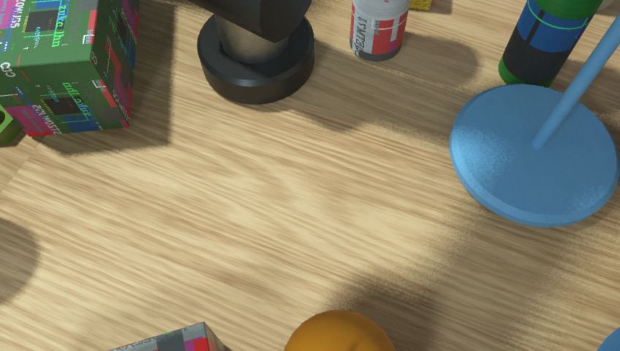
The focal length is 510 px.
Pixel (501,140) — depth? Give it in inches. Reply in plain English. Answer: Estimated at 17.4 inches.
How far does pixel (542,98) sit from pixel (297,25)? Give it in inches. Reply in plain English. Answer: They're about 9.1 inches apart.
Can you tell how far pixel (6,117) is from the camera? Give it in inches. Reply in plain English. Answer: 18.4 inches, roughly.
